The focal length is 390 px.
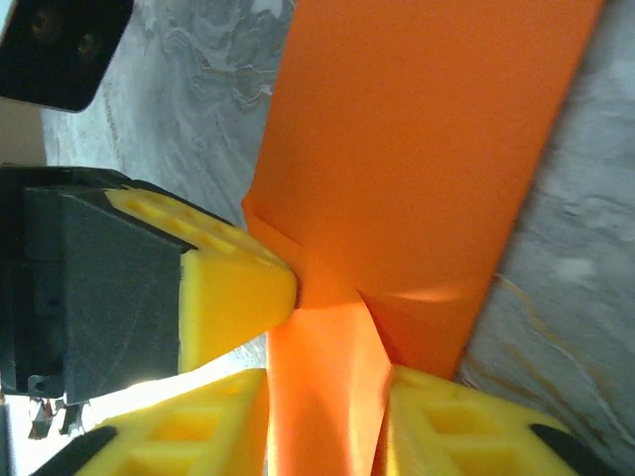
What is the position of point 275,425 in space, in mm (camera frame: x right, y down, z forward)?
(-15, 65, 133)

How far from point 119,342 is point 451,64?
0.359 ft

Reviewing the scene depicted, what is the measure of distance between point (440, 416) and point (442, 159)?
5.6 centimetres

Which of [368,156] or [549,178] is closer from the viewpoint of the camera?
[549,178]

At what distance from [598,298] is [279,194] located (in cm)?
9.7

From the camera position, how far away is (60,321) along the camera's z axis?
4.31 inches

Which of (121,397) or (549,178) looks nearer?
(549,178)

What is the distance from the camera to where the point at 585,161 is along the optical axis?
71 mm

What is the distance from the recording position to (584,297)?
0.070 m

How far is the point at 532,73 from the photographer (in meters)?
0.078

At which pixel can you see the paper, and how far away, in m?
(417, 149), 0.097 m

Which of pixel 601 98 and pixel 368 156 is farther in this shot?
pixel 368 156

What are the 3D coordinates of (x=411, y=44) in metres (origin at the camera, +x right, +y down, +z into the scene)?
(0.024, -0.050, 0.098)

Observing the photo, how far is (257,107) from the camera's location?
0.490 feet

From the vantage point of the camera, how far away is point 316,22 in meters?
0.125

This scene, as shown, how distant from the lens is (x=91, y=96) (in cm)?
13.0

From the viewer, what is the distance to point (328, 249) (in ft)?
0.388

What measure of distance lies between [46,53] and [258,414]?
10.9 centimetres
